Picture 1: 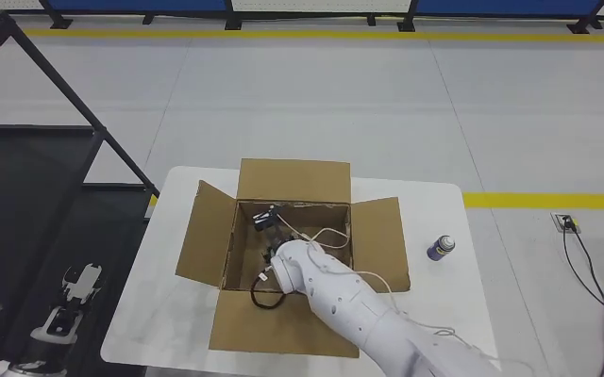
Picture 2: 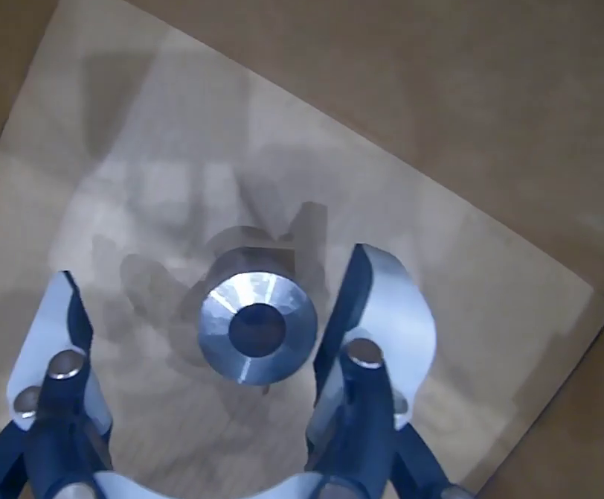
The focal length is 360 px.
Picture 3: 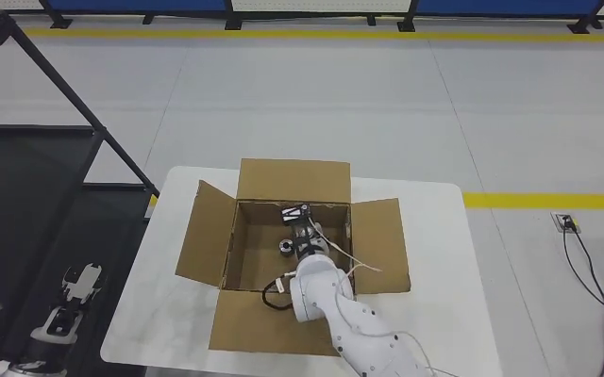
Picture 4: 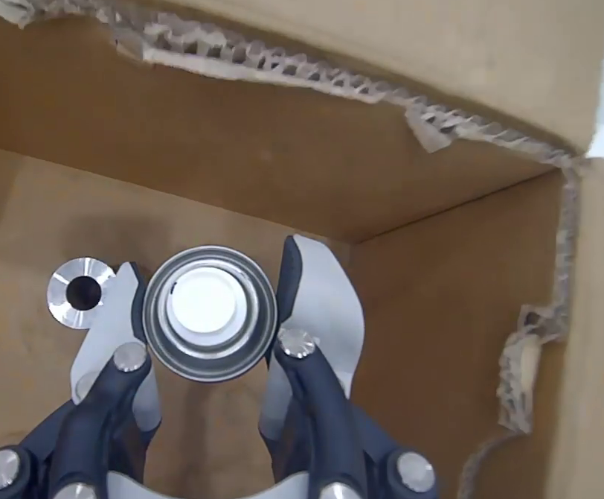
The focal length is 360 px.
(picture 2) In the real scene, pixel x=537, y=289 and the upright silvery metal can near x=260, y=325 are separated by 14 cm, point to point.
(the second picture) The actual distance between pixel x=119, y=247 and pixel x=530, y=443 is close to 22 cm.
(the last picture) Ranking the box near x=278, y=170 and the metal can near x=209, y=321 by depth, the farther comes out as the box.
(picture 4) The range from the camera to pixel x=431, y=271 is 18 cm.
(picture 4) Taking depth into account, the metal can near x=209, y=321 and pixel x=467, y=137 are 10 cm apart.
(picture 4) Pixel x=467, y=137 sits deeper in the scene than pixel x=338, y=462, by 6 cm.
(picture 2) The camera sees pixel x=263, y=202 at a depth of 16 cm.
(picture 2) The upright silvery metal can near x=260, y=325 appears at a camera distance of 11 cm.
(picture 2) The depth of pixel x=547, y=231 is 16 cm.
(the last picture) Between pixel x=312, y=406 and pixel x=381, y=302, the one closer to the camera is pixel x=312, y=406.
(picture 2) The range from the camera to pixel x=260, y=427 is 17 cm.
